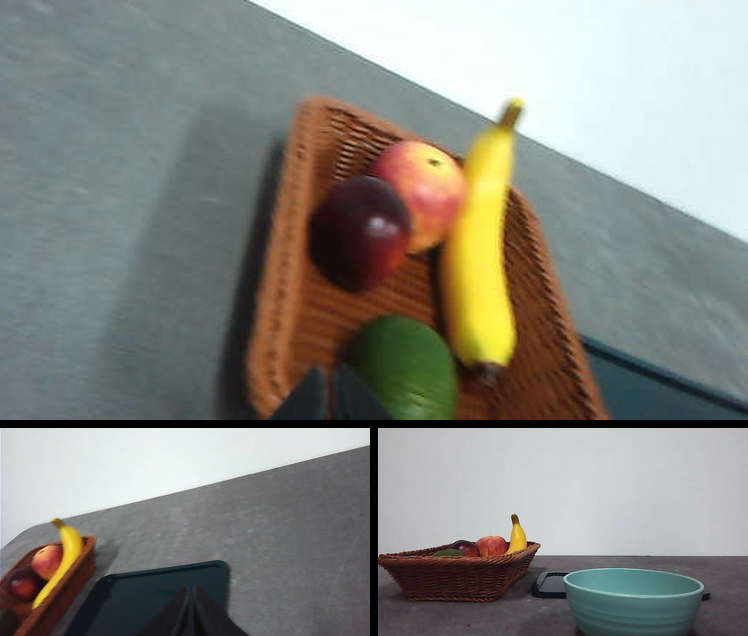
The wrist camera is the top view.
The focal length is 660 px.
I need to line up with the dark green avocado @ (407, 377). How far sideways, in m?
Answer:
Right by 0.034 m.
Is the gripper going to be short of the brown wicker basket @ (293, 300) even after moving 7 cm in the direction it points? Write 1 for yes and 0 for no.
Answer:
1
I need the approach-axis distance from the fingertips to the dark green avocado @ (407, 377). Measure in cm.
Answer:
15.1 cm.
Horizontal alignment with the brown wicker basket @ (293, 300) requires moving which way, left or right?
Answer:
Left.
